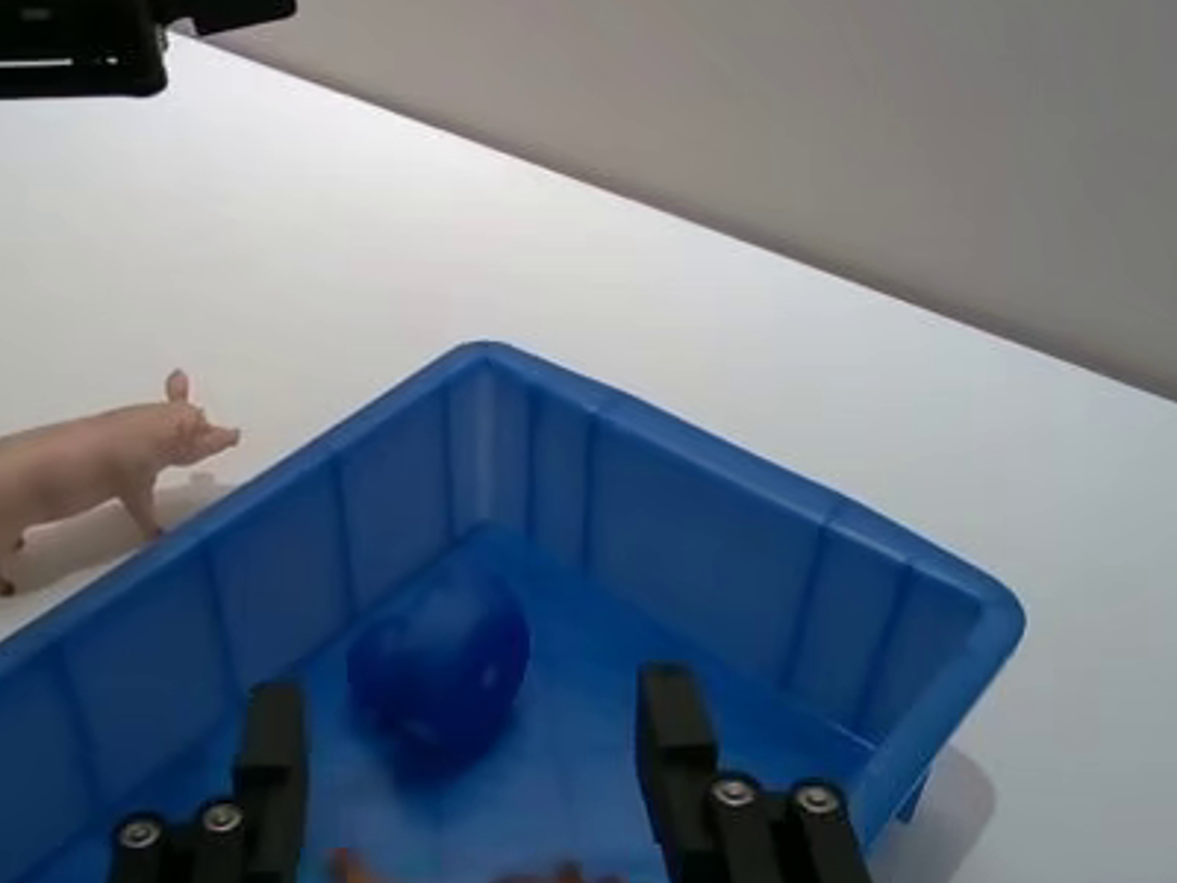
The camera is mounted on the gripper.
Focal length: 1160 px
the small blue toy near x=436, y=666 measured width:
49 millimetres
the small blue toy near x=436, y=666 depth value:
309 millimetres
